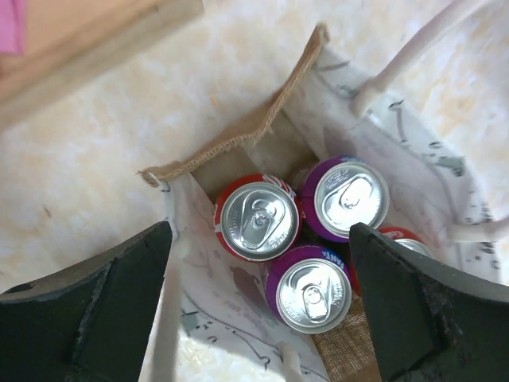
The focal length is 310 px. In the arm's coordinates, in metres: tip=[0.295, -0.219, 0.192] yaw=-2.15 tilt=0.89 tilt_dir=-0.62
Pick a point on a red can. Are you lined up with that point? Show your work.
Red can: at (258, 211)
Where the gripper would land if lowered vertically: (257, 221)
Offset right in the image ≈ 0.001 m
Offset up in the image ≈ 0.007 m
Image right, in the arm's axes = (cos(yaw), sin(yaw)) = (cos(-2.15), sin(-2.15)) = (-0.547, -0.837)
Image up, in the arm's axes = (-sin(yaw), cos(yaw)) = (0.837, -0.547)
Move = offset right × image right + offset up × image up = 0.001 × (-0.547, -0.837) + 0.007 × (0.837, -0.547) = (0.005, -0.005) m
New position = tip + move = (0.295, -0.219) + (0.005, -0.005) = (0.300, -0.224) m
Distance to move = √(0.005² + (-0.005)²) = 0.007 m
Lined up (within 0.02 m)? 0.007 < 0.02, so yes
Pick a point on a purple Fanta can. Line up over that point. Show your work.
Purple Fanta can: at (343, 192)
Where the gripper would land if lowered vertically: (257, 221)
Offset right in the image ≈ 0.061 m
Offset up in the image ≈ 0.020 m
Image right, in the arm's axes = (cos(yaw), sin(yaw)) = (cos(-2.15), sin(-2.15)) = (-0.547, -0.837)
Image up, in the arm's axes = (-sin(yaw), cos(yaw)) = (0.837, -0.547)
Move = offset right × image right + offset up × image up = 0.061 × (-0.547, -0.837) + 0.020 × (0.837, -0.547) = (-0.017, -0.062) m
New position = tip + move = (0.295, -0.219) + (-0.017, -0.062) = (0.278, -0.281) m
Distance to move = √((-0.017)² + (-0.062)²) = 0.064 m
Lined up before the move (within 0.02 m)? 0.064 ≥ 0.02, so no
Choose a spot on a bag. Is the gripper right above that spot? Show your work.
Bag: at (331, 111)
Where the gripper would land if lowered vertically: (257, 221)
Offset right in the image ≈ 0.054 m
Offset up in the image ≈ 0.080 m
Image right, in the arm's axes = (cos(yaw), sin(yaw)) = (cos(-2.15), sin(-2.15)) = (-0.547, -0.837)
Image up, in the arm's axes = (-sin(yaw), cos(yaw)) = (0.837, -0.547)
Move = offset right × image right + offset up × image up = 0.054 × (-0.547, -0.837) + 0.080 × (0.837, -0.547) = (0.037, -0.089) m
New position = tip + move = (0.295, -0.219) + (0.037, -0.089) = (0.332, -0.308) m
Distance to move = √(0.037² + (-0.089)²) = 0.096 m
Lined up (within 0.02 m)? 0.096 ≥ 0.02, so no
